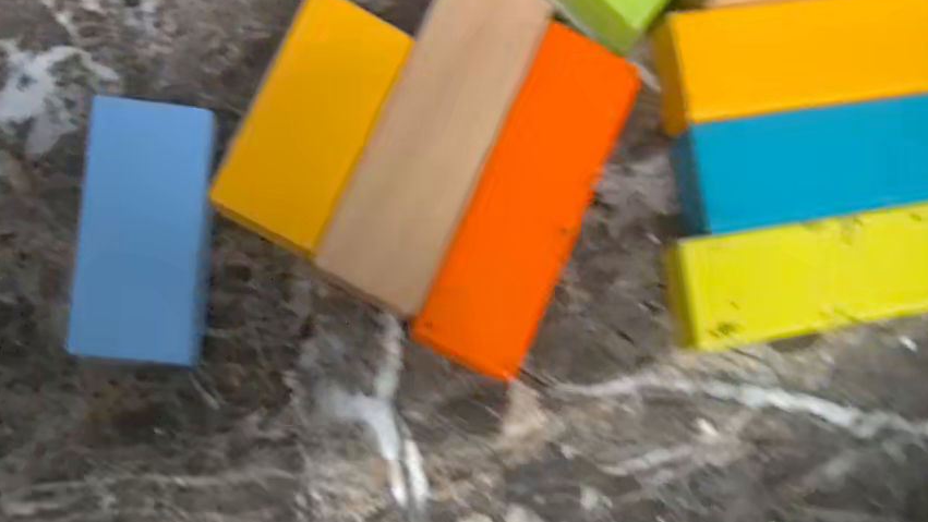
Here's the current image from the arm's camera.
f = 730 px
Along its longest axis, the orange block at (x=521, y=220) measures 90 mm.
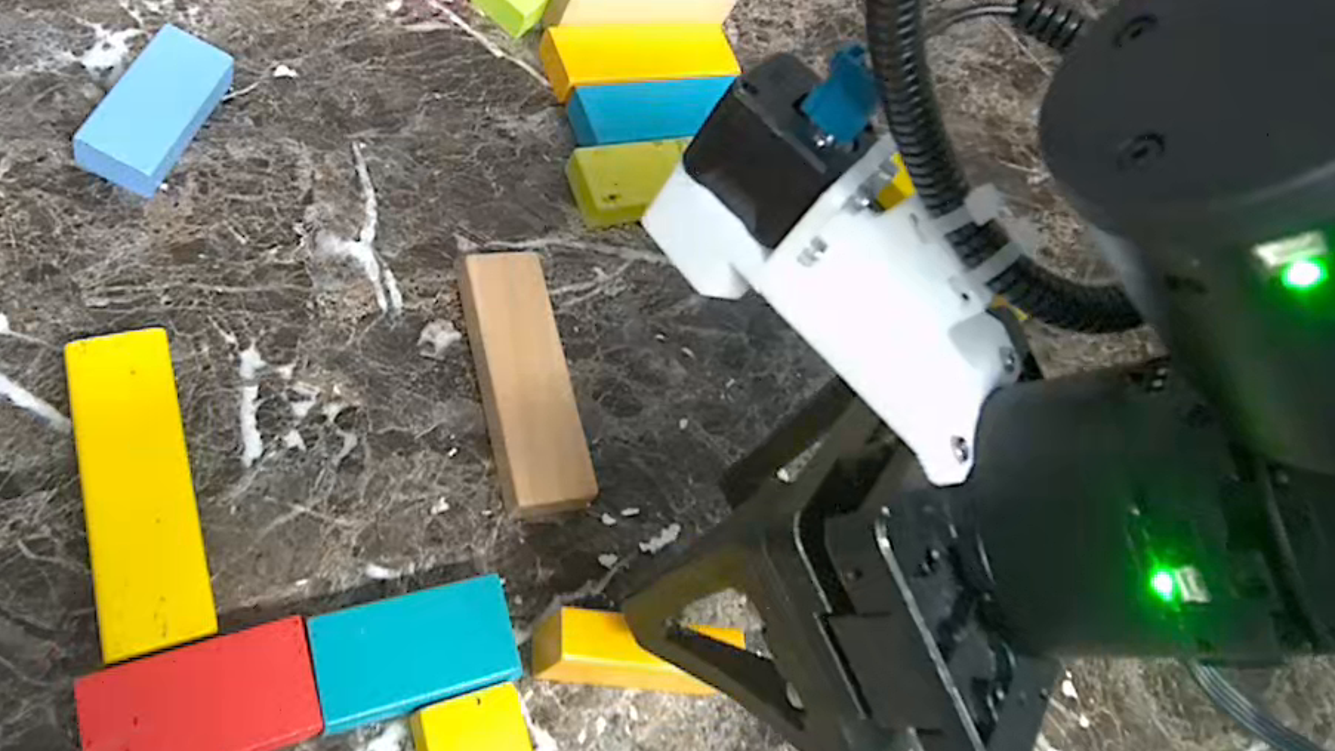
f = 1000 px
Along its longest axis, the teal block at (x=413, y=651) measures 58 mm.
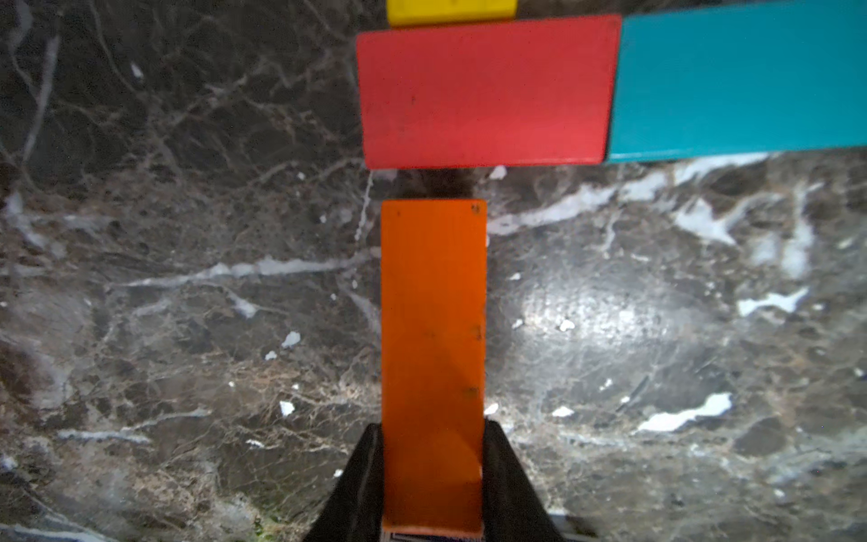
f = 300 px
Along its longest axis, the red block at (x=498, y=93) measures 60 mm.
